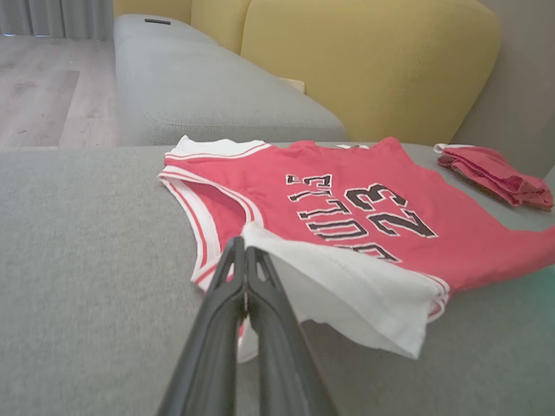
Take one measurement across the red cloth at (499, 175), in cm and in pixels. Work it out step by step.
Real size ≈ 18.7 cm
Edge pixels: (446, 145), (552, 205)
Apparent size = √((552 − 446)² + (205 − 145)²) = 122 px
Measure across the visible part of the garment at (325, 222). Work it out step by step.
Real size ≈ 34.8 cm
Edge pixels: (165, 166), (493, 281)
Apparent size = √((493 − 165)² + (281 − 166)²) = 348 px
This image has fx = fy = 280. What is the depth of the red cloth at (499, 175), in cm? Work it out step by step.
Distance from the camera = focal length × real size / apparent size = 280 × 18.7 / 122 = 42.9 cm
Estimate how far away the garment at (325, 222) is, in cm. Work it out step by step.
Distance from the camera = focal length × real size / apparent size = 280 × 34.8 / 348 = 28.0 cm
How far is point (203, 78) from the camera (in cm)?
77.7
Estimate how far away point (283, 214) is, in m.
0.290
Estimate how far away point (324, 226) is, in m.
0.285
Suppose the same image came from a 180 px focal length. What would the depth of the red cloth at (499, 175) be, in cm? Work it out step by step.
Distance from the camera = focal length × real size / apparent size = 180 × 18.7 / 122 = 27.6 cm
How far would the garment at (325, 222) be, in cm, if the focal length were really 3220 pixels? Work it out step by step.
Distance from the camera = focal length × real size / apparent size = 3220 × 34.8 / 348 = 322.0 cm
